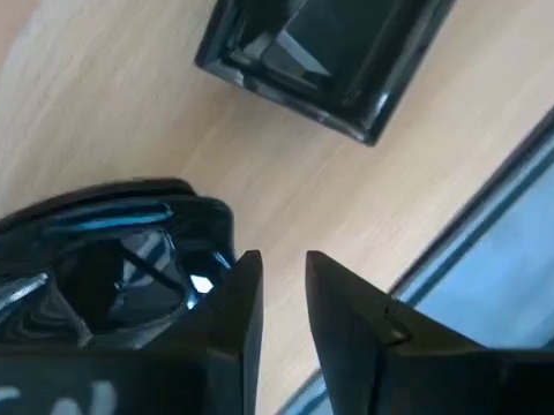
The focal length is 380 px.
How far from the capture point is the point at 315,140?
7.91 inches

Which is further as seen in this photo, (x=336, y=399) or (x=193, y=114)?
(x=193, y=114)

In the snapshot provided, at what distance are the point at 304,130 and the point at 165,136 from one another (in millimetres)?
72

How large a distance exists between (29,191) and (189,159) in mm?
69

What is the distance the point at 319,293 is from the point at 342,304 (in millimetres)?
15

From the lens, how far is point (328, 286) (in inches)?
3.33

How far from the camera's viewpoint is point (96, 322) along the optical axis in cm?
15.5

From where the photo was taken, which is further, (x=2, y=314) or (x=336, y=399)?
(x=2, y=314)

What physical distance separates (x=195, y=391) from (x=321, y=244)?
20.0cm

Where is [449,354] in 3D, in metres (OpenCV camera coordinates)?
(0.020, 0.017, 0.046)

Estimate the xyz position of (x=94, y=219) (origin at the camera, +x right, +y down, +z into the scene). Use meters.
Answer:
(-0.073, 0.005, 0.144)

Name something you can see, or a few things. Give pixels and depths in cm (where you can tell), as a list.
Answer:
- square plate (329, 46)
- wavy plate (72, 277): 14.7 cm

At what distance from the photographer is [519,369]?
0.119 feet

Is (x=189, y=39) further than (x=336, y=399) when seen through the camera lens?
Yes

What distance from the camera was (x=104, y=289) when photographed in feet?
0.50

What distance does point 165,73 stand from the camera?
15.3 cm

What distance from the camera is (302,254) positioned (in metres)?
0.23

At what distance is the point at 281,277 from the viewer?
0.23 metres
